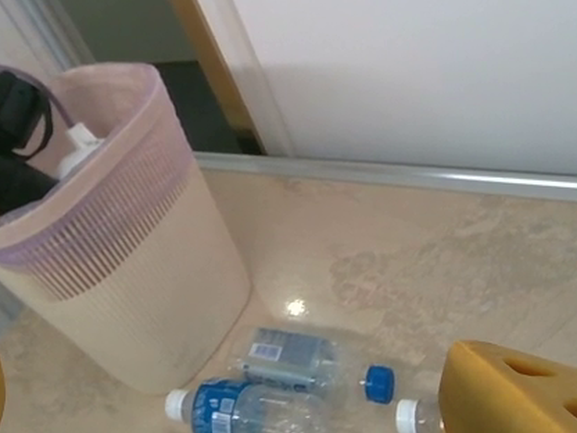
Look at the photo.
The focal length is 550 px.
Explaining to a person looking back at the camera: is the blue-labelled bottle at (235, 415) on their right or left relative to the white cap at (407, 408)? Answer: right
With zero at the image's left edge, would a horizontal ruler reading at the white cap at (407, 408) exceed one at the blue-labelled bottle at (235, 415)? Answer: yes
